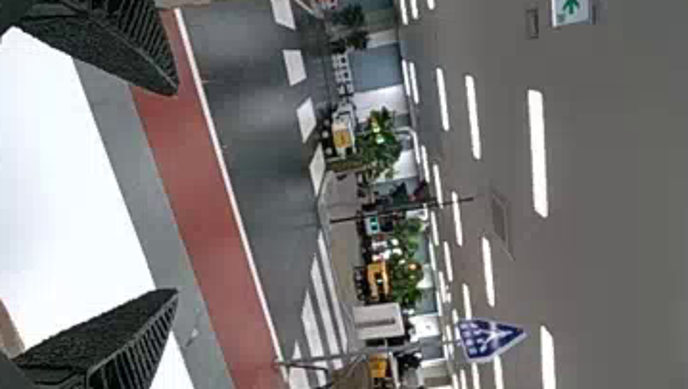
Is the spot at pixel (598, 43) more remote from the camera than the spot at pixel (138, 219)? Write 1 for yes and 0 for no.

1

what is distance of the spot at pixel (650, 217) to the camera
Give it in metres.

Approx. 2.52m.

In this photo, does the spot at pixel (625, 94) lie less than 4m from the point the shot was taken from? Write 1 for yes and 0 for no.

1

